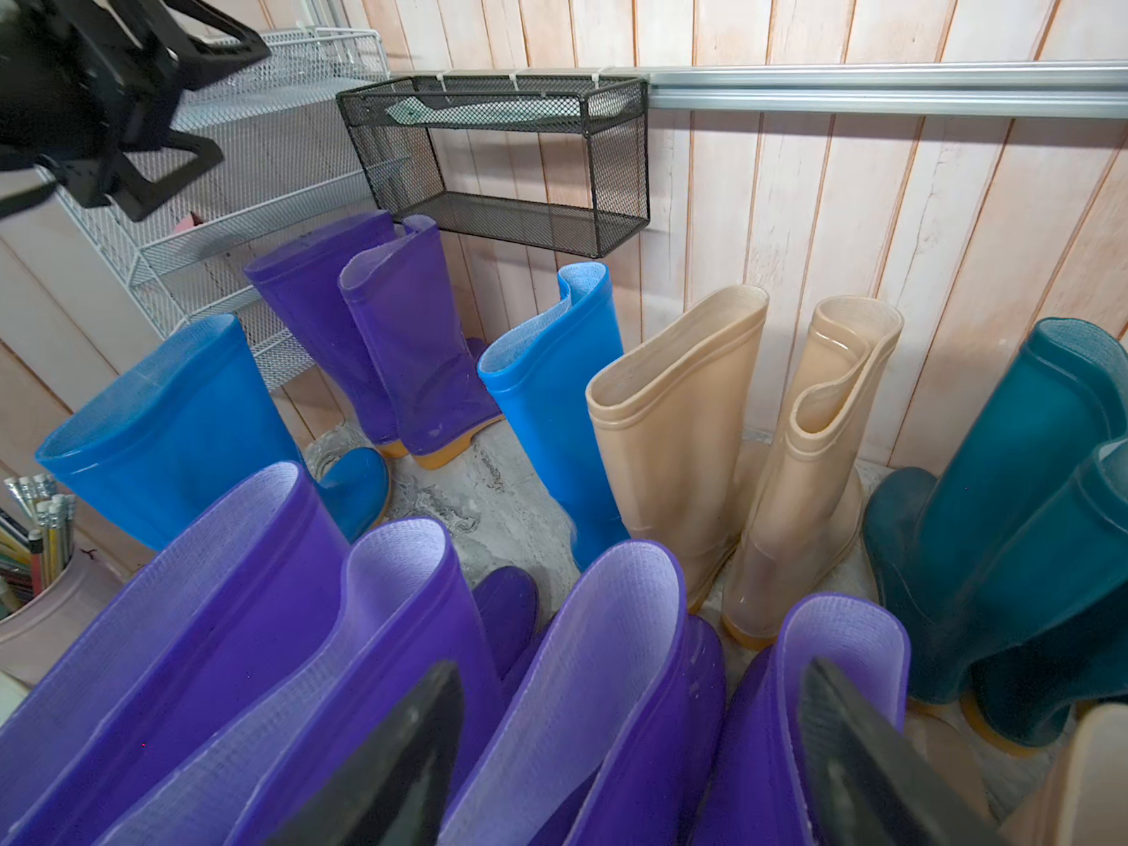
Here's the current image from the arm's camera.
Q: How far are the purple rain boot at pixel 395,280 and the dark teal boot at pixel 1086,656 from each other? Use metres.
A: My estimate is 0.610 m.
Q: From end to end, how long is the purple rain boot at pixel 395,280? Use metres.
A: It measures roughly 0.259 m.
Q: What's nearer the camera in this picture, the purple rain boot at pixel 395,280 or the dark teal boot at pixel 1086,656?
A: The dark teal boot is closer.
